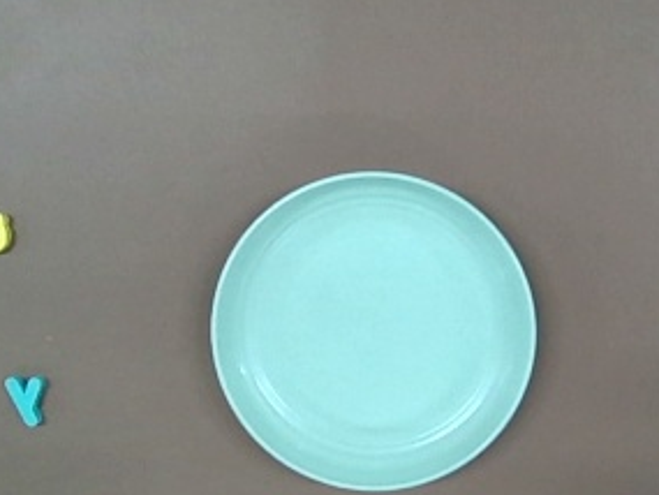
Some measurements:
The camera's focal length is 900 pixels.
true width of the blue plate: 19.8 centimeters.
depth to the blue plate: 56.7 centimeters.
